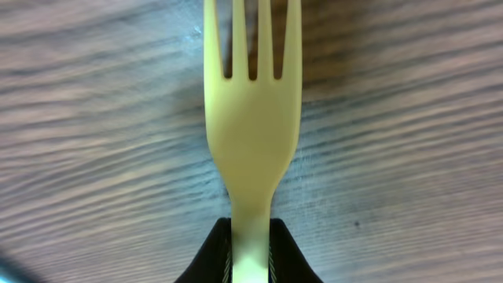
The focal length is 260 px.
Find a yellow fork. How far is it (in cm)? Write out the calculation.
Position in the image: (252, 107)
Endpoints: (208, 141), (296, 141)
Size in the image = 296 - 208 = 88 px
Physical size ≈ 2.7 cm
Distance = focal length * physical size / size in the image = 260 * 2.7 / 88 = 8.0 cm
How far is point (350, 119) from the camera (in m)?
0.087
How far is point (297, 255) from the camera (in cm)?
6.5
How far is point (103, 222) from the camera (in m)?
0.113
